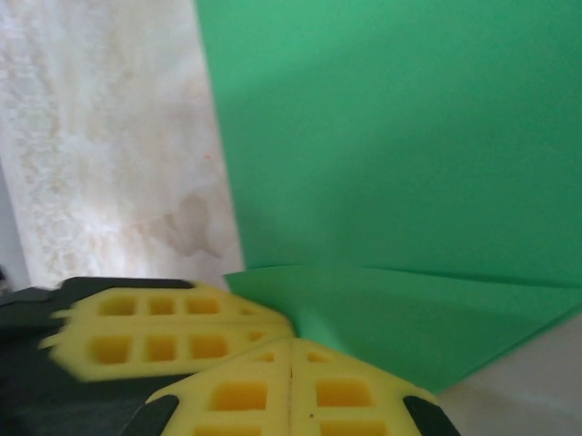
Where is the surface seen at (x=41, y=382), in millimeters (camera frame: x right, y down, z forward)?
(-53, 34, 75)

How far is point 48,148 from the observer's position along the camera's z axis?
0.29m

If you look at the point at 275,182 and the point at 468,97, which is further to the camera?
the point at 275,182

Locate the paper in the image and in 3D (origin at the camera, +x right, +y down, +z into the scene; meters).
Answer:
(364,313), at (0.019, 0.024, 0.093)

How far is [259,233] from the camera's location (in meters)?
0.12

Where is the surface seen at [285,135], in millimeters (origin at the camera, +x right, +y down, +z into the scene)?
(-2, -24, 101)

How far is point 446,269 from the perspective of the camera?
76 mm

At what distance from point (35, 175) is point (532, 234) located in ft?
1.36

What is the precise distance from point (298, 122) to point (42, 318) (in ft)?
0.27

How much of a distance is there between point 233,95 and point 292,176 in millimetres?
35

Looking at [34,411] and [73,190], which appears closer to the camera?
[34,411]

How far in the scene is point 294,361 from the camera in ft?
0.25

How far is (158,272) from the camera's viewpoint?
0.18m

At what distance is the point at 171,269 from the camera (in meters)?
0.17

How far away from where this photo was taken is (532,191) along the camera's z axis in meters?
0.06

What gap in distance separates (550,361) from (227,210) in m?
0.10

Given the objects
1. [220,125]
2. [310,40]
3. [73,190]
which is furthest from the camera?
[73,190]

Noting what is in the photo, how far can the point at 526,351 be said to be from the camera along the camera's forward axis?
0.07 m
